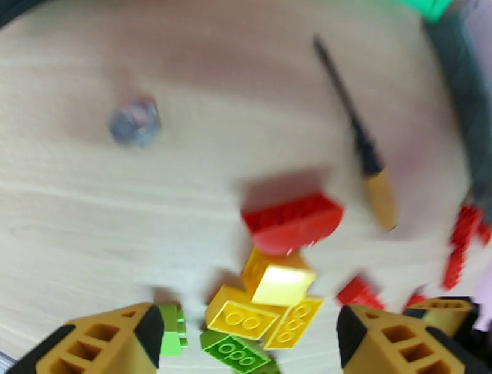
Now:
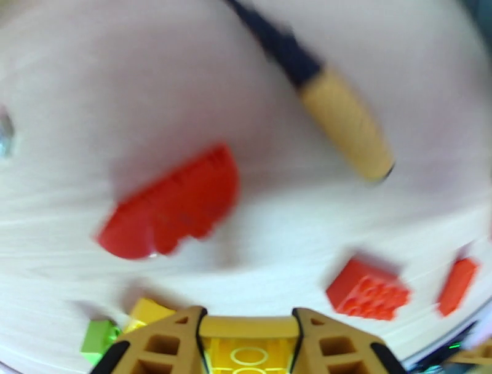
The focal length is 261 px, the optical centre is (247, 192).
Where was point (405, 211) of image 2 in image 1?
[391, 252]
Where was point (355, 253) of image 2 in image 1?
[358, 273]
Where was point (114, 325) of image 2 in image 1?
[179, 309]
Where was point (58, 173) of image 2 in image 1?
[201, 179]
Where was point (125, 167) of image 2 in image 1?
[259, 192]
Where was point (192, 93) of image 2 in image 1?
[314, 160]
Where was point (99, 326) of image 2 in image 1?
[169, 310]
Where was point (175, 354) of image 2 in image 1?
on the gripper
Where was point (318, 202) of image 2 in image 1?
[351, 237]
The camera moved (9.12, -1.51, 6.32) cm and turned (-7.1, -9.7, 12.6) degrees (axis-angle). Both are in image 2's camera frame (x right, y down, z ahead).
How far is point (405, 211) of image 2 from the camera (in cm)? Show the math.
Same point in image 1: (391, 252)
Lens distortion: too large to triangulate
Depth by eye ≈ 14.2 cm
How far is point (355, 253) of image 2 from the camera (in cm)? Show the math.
Same point in image 1: (358, 273)
Lens distortion: too large to triangulate
Depth by eye ≈ 14.7 cm
